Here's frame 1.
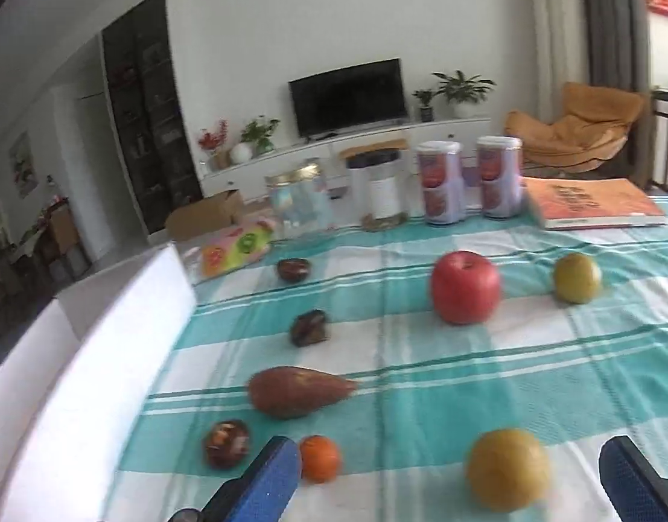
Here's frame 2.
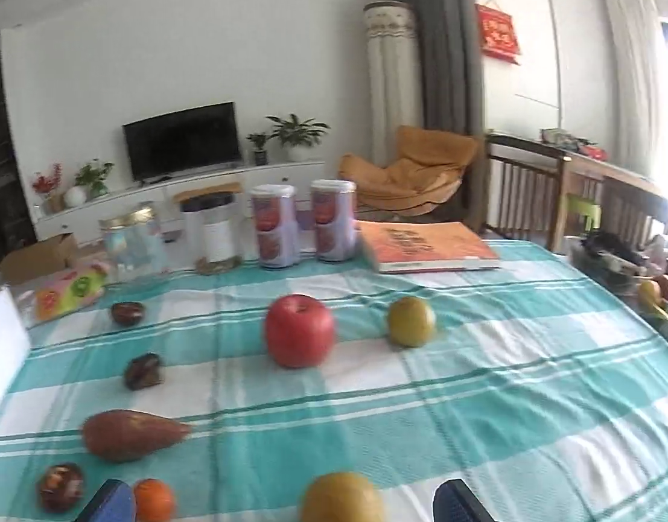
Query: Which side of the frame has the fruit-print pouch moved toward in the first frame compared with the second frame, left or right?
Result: right
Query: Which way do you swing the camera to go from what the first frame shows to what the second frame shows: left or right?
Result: right
